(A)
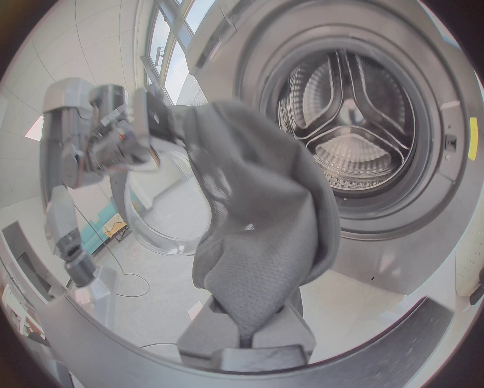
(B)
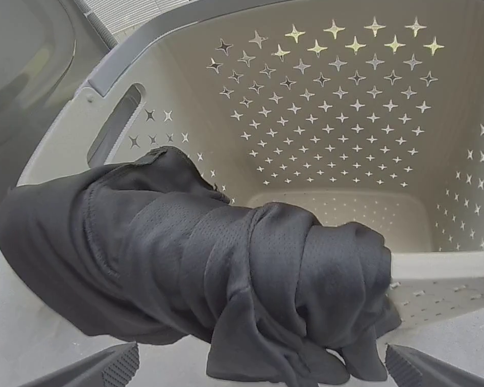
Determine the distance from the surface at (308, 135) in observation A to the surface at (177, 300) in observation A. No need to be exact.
It comes to 1.03m.

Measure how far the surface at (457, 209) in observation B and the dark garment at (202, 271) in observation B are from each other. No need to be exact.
Close to 0.33m.

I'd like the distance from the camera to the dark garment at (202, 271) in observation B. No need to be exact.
Maybe 0.11m.

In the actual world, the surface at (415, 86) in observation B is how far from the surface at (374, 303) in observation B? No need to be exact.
Straight line: 0.27m.

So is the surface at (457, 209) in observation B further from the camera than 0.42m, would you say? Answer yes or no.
no

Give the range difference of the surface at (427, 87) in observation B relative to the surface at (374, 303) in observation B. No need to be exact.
Something like 0.15m.

